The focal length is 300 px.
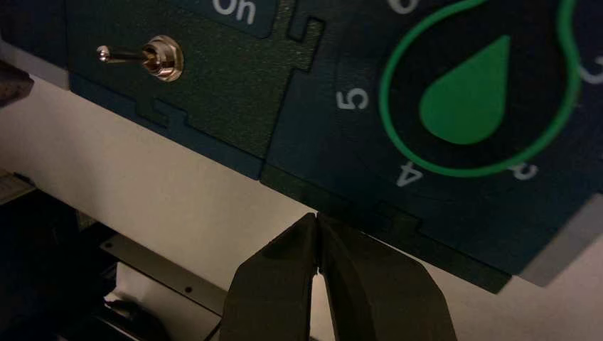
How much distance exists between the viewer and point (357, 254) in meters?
0.091

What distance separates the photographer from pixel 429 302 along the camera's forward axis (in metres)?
0.070

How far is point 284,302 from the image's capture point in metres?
0.070

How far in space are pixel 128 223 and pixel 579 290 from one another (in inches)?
14.02

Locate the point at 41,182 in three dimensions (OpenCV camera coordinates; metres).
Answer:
(-0.266, 0.015, 0.308)

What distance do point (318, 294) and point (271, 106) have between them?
0.604ft

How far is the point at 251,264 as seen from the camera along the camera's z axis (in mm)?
85

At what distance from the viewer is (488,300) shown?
0.682ft

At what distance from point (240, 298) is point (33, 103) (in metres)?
0.317

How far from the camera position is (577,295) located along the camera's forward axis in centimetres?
18.9

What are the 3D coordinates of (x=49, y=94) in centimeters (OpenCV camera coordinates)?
(-22.0, -6.5, 26.3)

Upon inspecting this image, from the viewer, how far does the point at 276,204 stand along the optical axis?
23.3cm

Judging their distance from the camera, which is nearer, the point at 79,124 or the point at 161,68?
the point at 161,68

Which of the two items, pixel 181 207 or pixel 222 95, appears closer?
pixel 222 95

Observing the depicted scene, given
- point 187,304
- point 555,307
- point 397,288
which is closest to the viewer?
point 397,288

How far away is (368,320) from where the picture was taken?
0.229 ft

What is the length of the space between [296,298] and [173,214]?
0.228 meters
